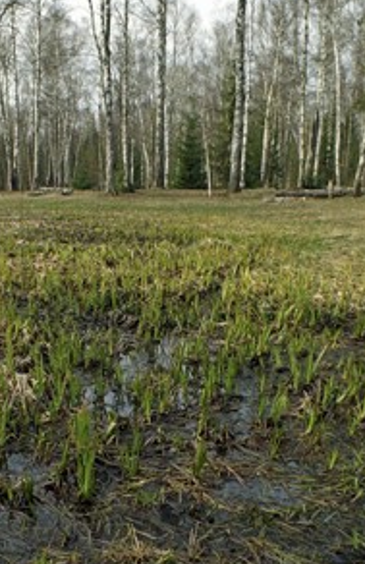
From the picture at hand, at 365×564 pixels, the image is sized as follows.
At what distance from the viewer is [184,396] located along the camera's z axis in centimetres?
354

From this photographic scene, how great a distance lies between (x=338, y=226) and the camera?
430 inches

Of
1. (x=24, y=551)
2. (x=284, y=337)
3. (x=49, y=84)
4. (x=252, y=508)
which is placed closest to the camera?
(x=24, y=551)

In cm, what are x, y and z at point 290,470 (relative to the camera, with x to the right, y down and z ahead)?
(51, 89, 281)

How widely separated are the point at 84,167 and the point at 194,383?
39.0 m

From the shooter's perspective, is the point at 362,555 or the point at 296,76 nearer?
the point at 362,555

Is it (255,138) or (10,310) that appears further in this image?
(255,138)

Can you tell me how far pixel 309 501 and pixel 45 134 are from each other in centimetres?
5368

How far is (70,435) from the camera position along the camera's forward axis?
284 cm

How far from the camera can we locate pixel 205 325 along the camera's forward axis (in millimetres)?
4710

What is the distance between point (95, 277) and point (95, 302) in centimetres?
70

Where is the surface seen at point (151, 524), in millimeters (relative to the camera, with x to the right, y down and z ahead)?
(-119, 985, 2328)

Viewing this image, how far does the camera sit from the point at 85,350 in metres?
3.94

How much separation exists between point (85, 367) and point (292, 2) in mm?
32547

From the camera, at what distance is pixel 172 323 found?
4.91 metres

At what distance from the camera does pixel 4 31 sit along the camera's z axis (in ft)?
107

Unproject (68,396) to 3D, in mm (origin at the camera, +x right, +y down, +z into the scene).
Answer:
(-655, 659, 3368)

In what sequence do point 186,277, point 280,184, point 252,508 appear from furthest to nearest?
1. point 280,184
2. point 186,277
3. point 252,508

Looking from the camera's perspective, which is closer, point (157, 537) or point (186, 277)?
point (157, 537)

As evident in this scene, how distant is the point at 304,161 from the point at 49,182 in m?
20.6

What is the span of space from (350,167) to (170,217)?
1278 inches

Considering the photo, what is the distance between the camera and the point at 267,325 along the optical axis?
469 centimetres

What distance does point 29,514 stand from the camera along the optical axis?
230 cm
